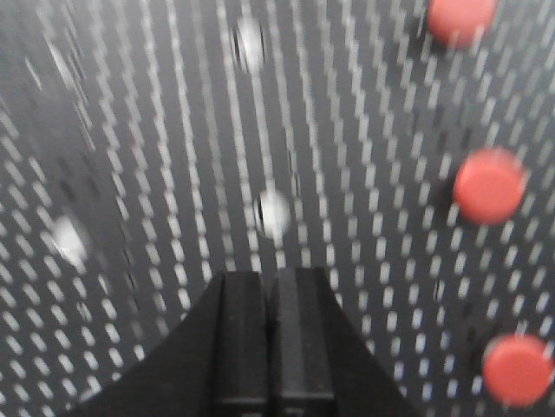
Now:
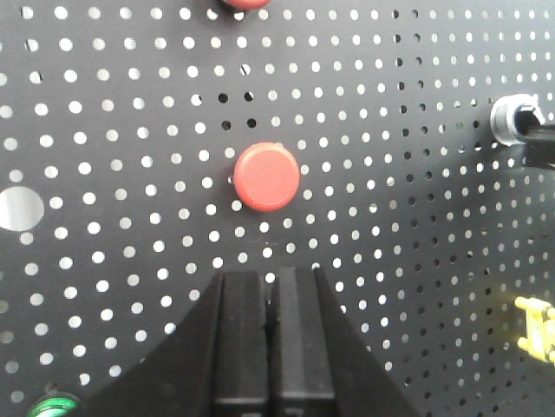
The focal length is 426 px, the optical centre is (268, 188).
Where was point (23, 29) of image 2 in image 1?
[273, 69]
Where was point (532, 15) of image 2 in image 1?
out of view
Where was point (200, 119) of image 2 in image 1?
[418, 131]
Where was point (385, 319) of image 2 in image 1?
out of view
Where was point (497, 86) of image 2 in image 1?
out of view
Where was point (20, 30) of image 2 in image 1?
[273, 68]
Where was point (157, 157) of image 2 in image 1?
[379, 165]
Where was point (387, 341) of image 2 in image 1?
out of view
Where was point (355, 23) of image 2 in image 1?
out of view
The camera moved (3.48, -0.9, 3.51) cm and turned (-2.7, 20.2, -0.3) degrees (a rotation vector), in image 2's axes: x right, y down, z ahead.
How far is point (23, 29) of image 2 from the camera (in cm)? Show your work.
Match in image 1: (273, 69)
Lens distortion: small
With the camera's turn undone = (273, 69) rotated by (2.7, -20.2, 0.3) degrees = (117, 38)
Parallax in x = 117 - 23 = 94 px
Pixels from centre = 117 - 268 = -151 px
Depth = (focal length × move right - pixels from centre × move ahead) / parallax = (426 × 3.48 - (-151) × 3.51) / 94 = (1482.48 - (-530.01)) / 94 = 2012.49 / 94 = 21.4 cm
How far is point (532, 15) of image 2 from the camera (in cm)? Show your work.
Match in image 1: out of view, so can't triangulate
Estimated depth ≈ 33.8 cm
